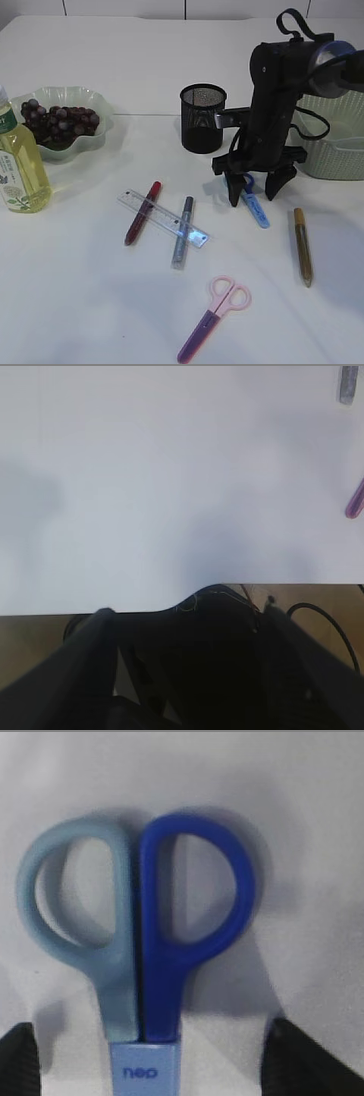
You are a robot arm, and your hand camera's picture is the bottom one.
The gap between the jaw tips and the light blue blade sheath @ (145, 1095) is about 16 millimetres.
